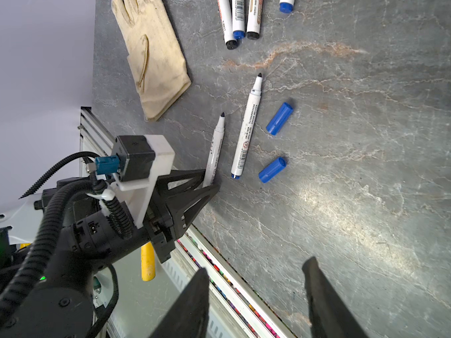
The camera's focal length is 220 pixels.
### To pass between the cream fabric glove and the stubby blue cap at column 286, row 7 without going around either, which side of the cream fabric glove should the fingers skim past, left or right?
right

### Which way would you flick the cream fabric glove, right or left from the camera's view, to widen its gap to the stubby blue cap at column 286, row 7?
left

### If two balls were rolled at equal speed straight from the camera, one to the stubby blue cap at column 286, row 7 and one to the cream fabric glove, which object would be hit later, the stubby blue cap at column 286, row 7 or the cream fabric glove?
the cream fabric glove

